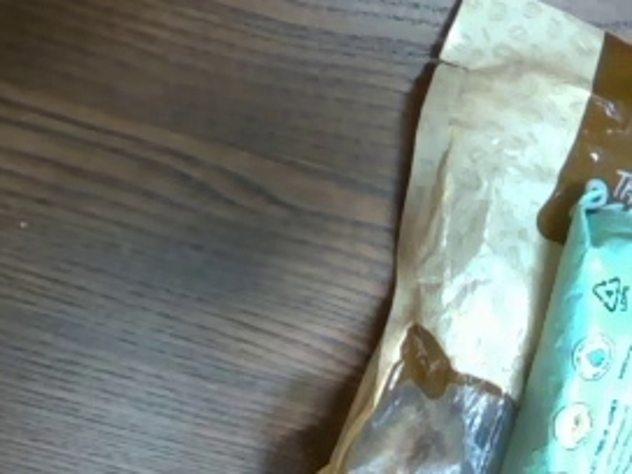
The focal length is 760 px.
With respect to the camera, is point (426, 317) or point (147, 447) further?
point (147, 447)

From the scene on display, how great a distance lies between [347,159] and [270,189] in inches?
1.01

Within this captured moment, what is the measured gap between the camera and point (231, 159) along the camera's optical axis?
0.760ft

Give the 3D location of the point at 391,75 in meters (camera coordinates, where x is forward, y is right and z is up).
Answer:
(0.223, 0.023, 0.049)

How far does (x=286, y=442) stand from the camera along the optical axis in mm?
266

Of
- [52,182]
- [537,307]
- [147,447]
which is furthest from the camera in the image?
[147,447]

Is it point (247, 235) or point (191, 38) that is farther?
point (247, 235)

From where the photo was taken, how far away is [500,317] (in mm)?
214

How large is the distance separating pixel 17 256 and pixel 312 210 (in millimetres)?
95

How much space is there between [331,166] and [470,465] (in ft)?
0.314

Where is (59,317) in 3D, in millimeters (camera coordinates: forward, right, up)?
(249, -84, -26)

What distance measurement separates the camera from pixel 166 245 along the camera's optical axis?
0.241 m

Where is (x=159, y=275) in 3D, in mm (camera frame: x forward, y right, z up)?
(245, -50, -12)

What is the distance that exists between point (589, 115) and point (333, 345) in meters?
0.109

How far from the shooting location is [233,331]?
25.2cm

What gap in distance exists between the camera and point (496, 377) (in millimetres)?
215

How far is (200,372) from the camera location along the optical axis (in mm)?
257

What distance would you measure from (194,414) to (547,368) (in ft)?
0.396

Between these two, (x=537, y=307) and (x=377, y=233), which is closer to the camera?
(x=537, y=307)

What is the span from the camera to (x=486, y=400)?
0.707 feet

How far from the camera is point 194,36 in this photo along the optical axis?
21.9cm

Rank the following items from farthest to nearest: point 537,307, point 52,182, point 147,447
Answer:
1. point 147,447
2. point 52,182
3. point 537,307
